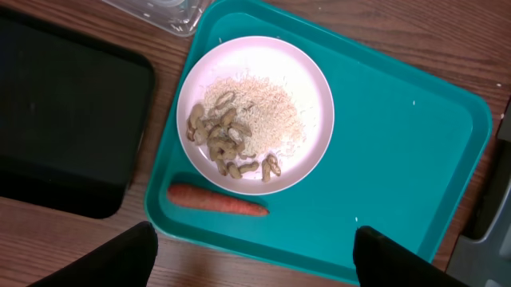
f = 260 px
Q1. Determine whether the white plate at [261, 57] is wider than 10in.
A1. no

